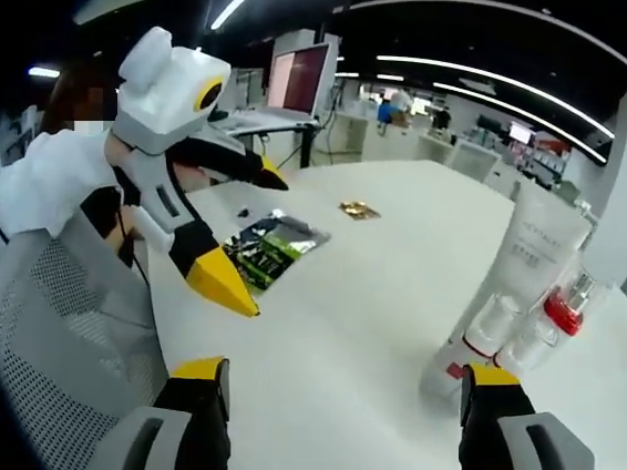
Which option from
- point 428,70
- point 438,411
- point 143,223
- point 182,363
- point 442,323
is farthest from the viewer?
point 428,70

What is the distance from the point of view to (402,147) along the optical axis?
2.454 meters

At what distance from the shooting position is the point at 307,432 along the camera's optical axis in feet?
0.441

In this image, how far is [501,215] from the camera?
557 millimetres

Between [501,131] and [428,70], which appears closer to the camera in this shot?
[501,131]

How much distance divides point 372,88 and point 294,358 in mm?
5471

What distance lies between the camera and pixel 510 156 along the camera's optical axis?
314.4 cm

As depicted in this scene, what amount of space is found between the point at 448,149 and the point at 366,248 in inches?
95.70

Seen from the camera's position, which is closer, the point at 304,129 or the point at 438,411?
the point at 438,411

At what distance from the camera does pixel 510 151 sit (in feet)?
10.204

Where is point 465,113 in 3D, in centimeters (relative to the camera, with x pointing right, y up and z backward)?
(307.1, 267.3, -368.7)

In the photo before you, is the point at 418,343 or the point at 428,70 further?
the point at 428,70

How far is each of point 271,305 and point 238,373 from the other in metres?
0.086

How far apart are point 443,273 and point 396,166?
579mm

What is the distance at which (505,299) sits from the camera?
4.10 inches

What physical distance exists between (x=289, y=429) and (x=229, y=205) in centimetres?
39.1

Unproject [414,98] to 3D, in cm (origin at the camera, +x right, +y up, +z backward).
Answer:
(206.4, 302.8, -410.2)

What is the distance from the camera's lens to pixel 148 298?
23.7cm

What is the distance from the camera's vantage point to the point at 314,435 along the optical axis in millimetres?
133

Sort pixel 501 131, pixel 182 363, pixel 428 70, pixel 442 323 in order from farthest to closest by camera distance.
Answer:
1. pixel 428 70
2. pixel 501 131
3. pixel 442 323
4. pixel 182 363

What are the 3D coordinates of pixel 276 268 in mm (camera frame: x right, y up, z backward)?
(-47, -42, -292)

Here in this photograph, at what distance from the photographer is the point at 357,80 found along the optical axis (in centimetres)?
432.4

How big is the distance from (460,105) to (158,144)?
5488 millimetres
